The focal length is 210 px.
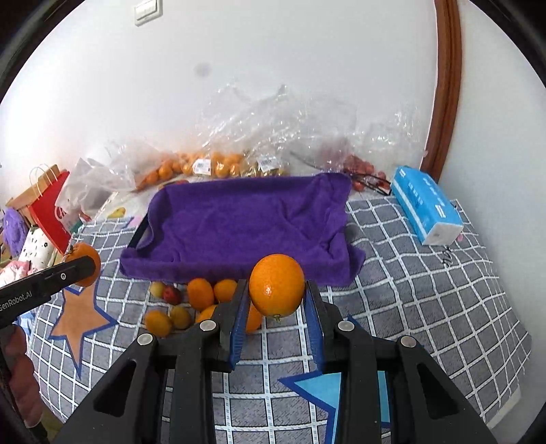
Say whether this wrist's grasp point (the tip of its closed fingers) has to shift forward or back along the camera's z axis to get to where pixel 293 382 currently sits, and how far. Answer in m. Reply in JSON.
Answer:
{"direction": "forward", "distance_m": 0.044}

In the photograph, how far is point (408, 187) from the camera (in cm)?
32.2

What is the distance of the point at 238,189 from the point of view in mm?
399

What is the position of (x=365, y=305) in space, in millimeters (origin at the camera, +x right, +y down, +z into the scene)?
(109, 88, 231)

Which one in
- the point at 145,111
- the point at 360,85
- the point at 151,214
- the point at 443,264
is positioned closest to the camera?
the point at 443,264

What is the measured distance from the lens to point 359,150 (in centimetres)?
44.4

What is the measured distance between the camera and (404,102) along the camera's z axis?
1.356 feet

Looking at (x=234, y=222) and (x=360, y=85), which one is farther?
(x=360, y=85)

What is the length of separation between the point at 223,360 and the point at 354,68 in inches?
22.99

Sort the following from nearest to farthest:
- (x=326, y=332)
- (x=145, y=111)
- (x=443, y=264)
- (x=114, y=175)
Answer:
(x=326, y=332), (x=443, y=264), (x=114, y=175), (x=145, y=111)

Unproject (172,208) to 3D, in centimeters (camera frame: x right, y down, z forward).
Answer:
(-20.9, -4.8, 38.4)

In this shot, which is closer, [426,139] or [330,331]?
[330,331]

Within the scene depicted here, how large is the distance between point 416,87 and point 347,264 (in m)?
0.541

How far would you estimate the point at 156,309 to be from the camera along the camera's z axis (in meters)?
0.237

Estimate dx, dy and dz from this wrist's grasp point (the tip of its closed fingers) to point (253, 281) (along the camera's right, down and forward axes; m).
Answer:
(-0.014, -0.011, -0.020)

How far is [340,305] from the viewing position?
0.239 m

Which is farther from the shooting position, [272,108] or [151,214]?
[272,108]

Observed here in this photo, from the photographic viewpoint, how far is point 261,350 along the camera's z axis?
0.669 feet

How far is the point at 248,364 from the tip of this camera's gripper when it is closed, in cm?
12.4

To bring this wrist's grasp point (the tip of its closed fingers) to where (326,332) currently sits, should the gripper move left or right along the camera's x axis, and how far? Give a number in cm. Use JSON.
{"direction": "right", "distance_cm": 1.8}

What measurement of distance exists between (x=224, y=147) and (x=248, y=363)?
44.6cm

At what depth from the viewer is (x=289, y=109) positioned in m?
0.411

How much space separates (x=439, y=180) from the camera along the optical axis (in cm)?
49.6

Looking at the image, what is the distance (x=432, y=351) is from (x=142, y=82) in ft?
2.660

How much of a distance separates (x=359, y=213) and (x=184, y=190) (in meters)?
0.341

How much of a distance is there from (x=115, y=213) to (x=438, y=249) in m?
0.680

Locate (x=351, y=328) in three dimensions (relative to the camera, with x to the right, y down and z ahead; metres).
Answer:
(0.030, 0.038, 0.073)
